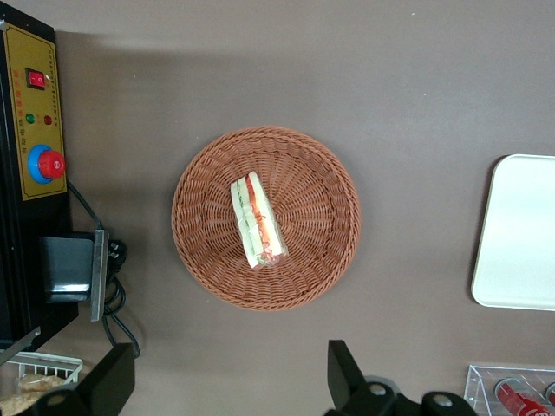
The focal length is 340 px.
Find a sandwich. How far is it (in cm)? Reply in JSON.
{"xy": [256, 224], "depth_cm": 47.9}
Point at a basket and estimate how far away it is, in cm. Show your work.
Position in the image: (200, 217)
Edge pixels: (171, 218), (360, 218)
Size in the image = 360 - 171 = 189 px
Physical size ≈ 29.2 cm
Depth = focal length · physical size / size in the image = 340 · 29.2 / 189 = 52.5 cm
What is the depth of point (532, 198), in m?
0.55
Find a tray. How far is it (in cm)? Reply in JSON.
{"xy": [520, 235], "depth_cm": 56.5}
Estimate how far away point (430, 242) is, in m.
0.58
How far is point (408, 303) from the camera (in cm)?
59.8
